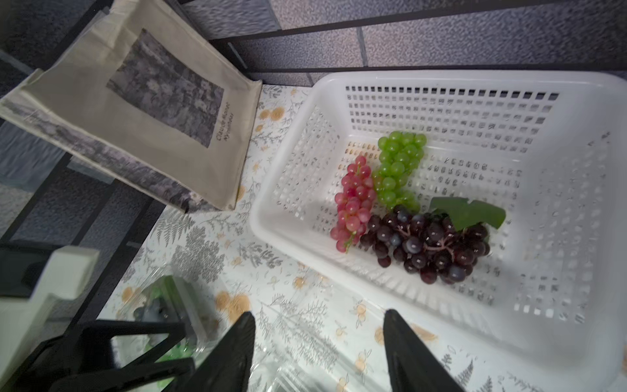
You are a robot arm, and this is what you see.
If you faced the camera, which of your ears, left or right, would be farther from the white basket near column 519, row 131? Return JSON.
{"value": "right"}
What sign is the green leaf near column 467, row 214's horizontal offset from centre if rightward counts as positive, positive or negative? Return JSON.
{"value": "positive"}
Suppose a hand presses on the camera-view left side of the green leaf and shoves it sideways; will the green leaf go toward the gripper or away from the gripper? Return JSON.
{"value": "away from the gripper"}
